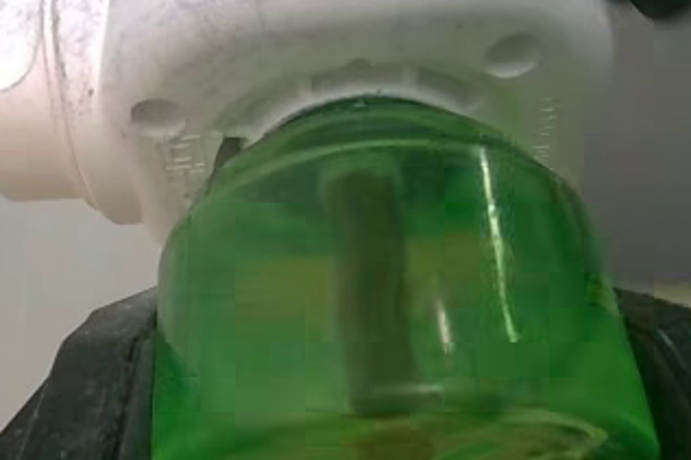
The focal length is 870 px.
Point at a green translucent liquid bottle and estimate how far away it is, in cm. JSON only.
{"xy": [399, 389], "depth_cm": 6.1}
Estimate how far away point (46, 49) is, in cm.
9.2
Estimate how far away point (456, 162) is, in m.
0.07
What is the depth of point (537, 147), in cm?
8.3
